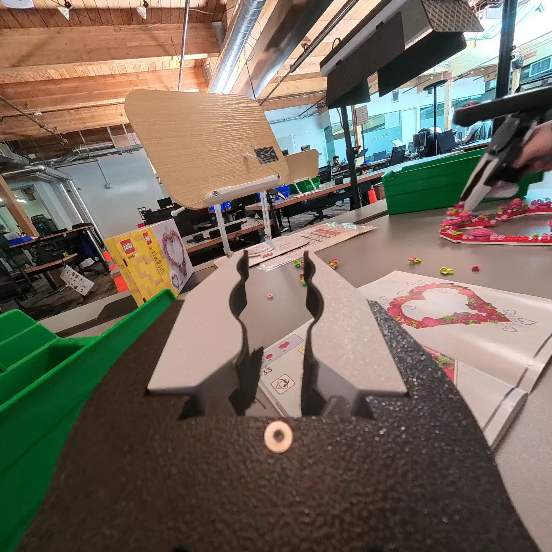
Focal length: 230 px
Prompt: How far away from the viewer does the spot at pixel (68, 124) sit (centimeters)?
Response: roughly 499 centimeters

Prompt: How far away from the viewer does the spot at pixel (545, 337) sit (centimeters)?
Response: roughly 18 centimeters

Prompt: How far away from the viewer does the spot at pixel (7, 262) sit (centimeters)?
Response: roughly 358 centimeters

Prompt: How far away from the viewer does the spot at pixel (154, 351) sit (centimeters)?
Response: roughly 7 centimeters

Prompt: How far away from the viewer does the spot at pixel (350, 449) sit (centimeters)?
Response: roughly 5 centimeters

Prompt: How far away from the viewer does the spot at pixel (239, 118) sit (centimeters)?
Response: roughly 56 centimeters

